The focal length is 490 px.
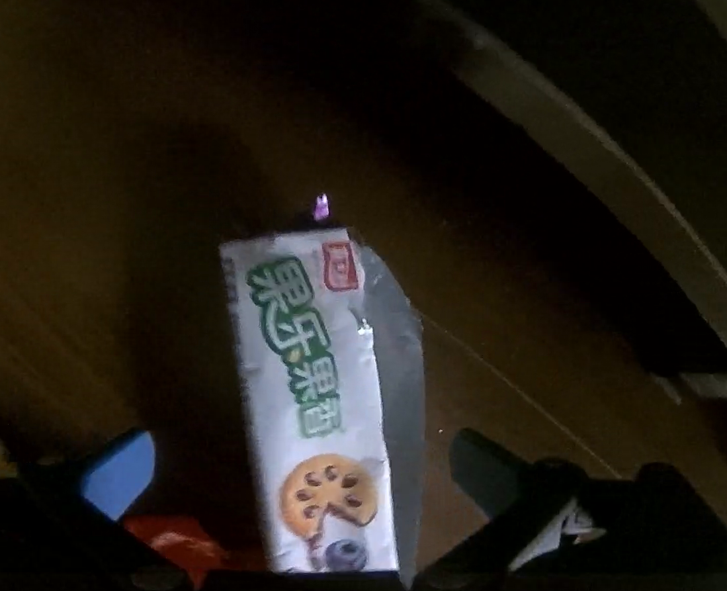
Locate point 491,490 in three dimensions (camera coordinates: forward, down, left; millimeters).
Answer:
(104, 44, -30)

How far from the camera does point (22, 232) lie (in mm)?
207

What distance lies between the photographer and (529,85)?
0.479ft

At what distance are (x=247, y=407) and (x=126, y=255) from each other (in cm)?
10.4

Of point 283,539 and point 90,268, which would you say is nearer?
point 283,539

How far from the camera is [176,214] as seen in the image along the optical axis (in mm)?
220

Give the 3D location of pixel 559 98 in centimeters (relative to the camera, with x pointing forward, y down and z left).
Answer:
(14.2, -6.4, -6.5)

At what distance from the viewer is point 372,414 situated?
176mm

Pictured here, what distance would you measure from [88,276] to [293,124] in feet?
0.42

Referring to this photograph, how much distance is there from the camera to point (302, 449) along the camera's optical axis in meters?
0.17

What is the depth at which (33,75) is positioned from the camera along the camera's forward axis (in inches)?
8.32

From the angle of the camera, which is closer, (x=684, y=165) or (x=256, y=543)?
(x=684, y=165)

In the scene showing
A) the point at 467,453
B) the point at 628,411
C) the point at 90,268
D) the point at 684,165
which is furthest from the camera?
the point at 628,411

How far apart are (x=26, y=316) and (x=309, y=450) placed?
162 millimetres

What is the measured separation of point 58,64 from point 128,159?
3.26 inches

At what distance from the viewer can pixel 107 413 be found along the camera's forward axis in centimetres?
20.8

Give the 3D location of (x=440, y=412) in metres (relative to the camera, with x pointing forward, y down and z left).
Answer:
(0.234, 0.057, -0.039)

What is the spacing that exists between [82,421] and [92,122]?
15.5 cm

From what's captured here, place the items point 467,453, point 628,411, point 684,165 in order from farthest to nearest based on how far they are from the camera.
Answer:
point 628,411
point 684,165
point 467,453

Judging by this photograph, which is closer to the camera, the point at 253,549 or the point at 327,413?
the point at 327,413

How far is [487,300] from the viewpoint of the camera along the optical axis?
0.24 meters

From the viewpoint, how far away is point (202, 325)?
0.22 m

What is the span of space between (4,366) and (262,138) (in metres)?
0.18
